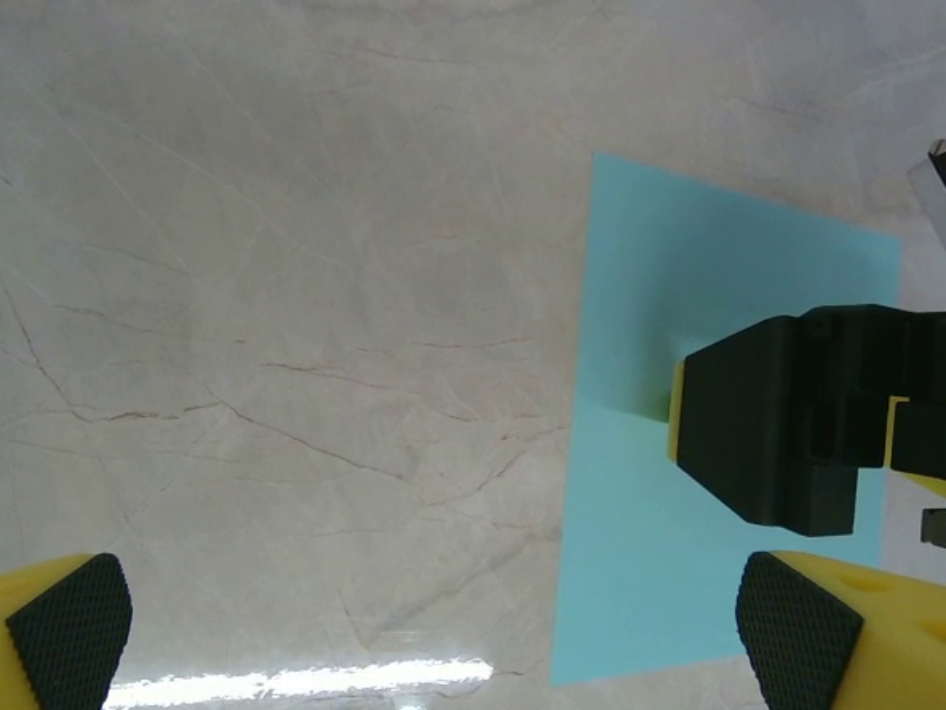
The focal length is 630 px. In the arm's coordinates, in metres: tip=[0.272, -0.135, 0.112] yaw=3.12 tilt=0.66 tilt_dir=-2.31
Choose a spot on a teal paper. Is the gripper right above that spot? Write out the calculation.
Teal paper: at (695, 261)
Where the gripper would land: (276, 481)
Gap right in the picture ≈ 0.163 m
Gap up in the picture ≈ 0.073 m
Picture right, in the arm's axes = (cos(yaw), sin(yaw)) = (cos(3.12), sin(3.12)) = (-1.000, 0.022)
Picture up, in the arm's axes = (-sin(yaw), cos(yaw)) = (-0.022, -1.000)
Move = gap right × picture right + gap up × picture up = 0.163 × (-1.000, 0.022) + 0.073 × (-0.022, -1.000) = (-0.165, -0.069) m
Goal = tip + move = (0.272, -0.135) + (-0.165, -0.069) = (0.107, -0.204) m
Distance to move = √((-0.165)² + (-0.069)²) = 0.179 m
Lined up (within 0.02 m)? 0.179 ≥ 0.02, so no
